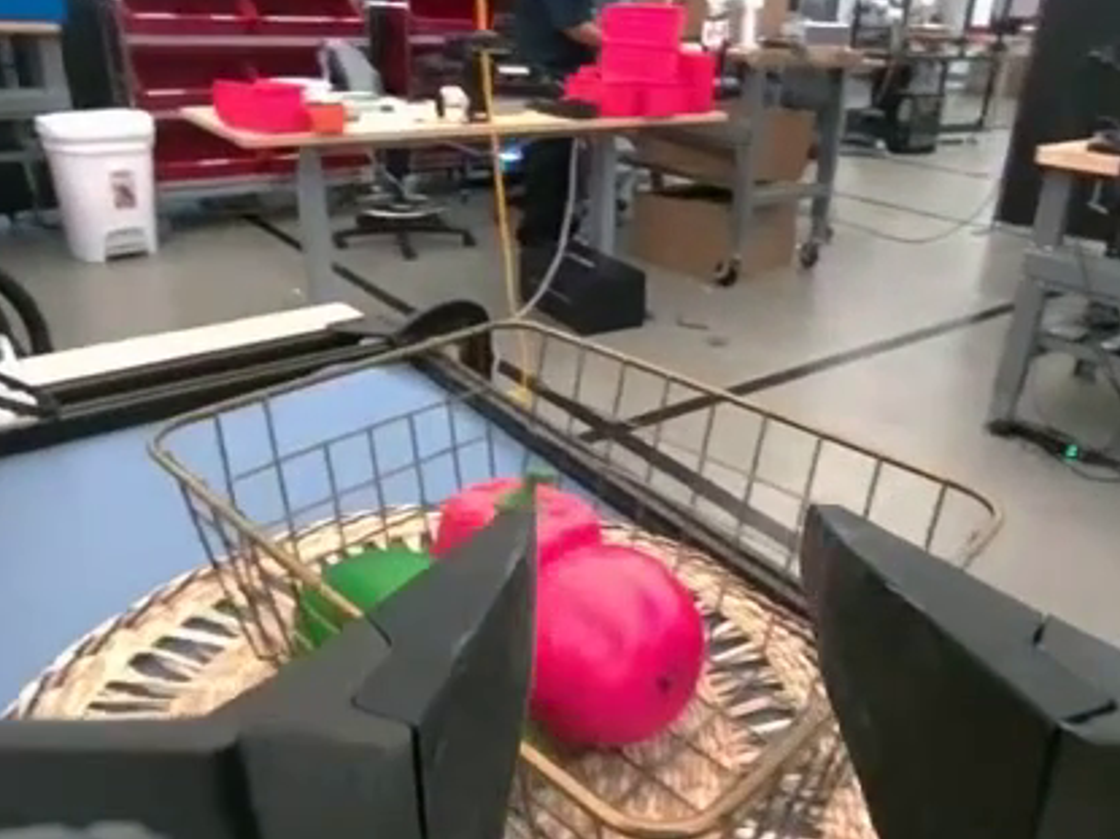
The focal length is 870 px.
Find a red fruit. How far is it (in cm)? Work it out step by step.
Location: (619, 656)
Edge pixels: (613, 745), (626, 549)
Size in pixels = √((626 − 613)² + (745 − 549)²) = 196 px
Physical size ≈ 7.7 cm
Distance = focal length × physical size ÷ size in pixels = 870 × 7.7 ÷ 196 = 34.2 cm
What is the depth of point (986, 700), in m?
0.065
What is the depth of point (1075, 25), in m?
3.821
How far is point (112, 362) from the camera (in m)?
0.693
